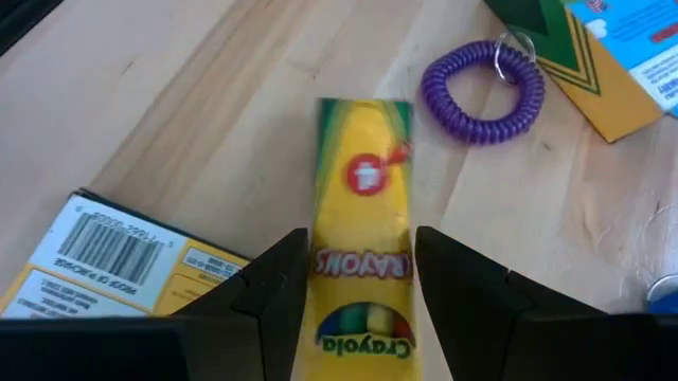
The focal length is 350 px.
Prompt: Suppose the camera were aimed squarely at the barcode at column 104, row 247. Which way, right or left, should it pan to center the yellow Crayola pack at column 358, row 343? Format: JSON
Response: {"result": "right"}

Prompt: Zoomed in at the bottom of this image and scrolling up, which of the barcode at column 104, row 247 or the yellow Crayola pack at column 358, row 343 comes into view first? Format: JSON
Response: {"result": "the yellow Crayola pack"}

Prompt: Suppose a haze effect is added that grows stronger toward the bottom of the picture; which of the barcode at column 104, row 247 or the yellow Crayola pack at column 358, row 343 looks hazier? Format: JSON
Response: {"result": "the yellow Crayola pack"}

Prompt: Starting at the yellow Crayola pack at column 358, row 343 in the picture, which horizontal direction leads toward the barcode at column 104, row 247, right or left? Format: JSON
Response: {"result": "left"}

